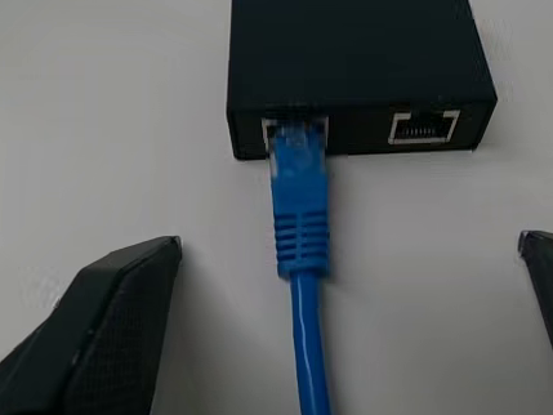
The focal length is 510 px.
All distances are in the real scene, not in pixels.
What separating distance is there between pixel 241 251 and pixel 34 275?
43mm

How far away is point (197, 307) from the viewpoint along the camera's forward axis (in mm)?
101

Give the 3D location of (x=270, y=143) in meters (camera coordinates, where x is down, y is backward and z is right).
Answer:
(-0.014, -0.111, -0.001)

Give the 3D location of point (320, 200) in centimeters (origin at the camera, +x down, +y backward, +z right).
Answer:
(-0.1, -10.1, 0.9)

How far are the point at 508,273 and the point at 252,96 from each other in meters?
0.063

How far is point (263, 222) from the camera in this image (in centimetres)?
11.0

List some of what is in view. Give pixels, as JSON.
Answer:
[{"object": "small black box", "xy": [353, 43]}, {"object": "blue Ethernet cable", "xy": [303, 284]}]

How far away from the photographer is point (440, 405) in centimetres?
9.0

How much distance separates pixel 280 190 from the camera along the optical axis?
102 millimetres

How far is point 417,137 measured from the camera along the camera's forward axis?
0.111 m

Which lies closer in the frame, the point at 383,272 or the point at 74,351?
the point at 74,351

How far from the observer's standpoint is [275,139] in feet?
0.350

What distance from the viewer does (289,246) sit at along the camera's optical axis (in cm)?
9.8

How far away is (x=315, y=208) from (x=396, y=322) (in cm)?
2.7

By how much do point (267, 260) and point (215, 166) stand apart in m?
0.026

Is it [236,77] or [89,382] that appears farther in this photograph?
[236,77]

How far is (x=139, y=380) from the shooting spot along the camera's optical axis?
0.248ft
